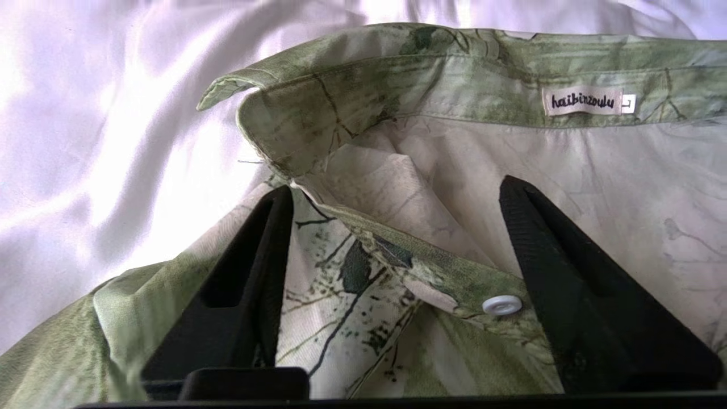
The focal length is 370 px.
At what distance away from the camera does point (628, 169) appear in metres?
0.20

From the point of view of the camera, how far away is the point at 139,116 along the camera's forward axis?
170 millimetres

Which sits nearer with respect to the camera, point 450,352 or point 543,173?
point 450,352

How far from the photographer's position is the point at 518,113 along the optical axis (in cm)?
19.7

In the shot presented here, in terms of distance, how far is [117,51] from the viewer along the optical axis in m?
0.18

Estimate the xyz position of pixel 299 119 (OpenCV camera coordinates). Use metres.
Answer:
(-0.025, -0.037, 0.150)

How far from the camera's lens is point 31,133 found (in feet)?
0.53

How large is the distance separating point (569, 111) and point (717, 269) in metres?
0.11

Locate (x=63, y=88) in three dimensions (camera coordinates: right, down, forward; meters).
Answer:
(-0.138, -0.057, 0.171)

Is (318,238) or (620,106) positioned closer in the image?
(318,238)

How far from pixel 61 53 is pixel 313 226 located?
151mm

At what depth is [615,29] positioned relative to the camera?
0.24 metres

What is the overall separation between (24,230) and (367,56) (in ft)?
0.52

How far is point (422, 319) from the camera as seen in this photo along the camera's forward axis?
15.1 centimetres

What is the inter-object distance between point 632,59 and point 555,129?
0.06 m

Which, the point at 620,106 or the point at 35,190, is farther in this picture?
the point at 620,106

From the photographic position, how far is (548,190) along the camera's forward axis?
0.618 ft

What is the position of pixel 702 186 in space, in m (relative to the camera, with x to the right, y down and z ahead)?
(0.191, -0.013, 0.201)

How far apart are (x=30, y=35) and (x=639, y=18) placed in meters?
0.36

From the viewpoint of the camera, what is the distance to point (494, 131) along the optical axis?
0.20 meters

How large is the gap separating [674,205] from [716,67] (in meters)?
0.08
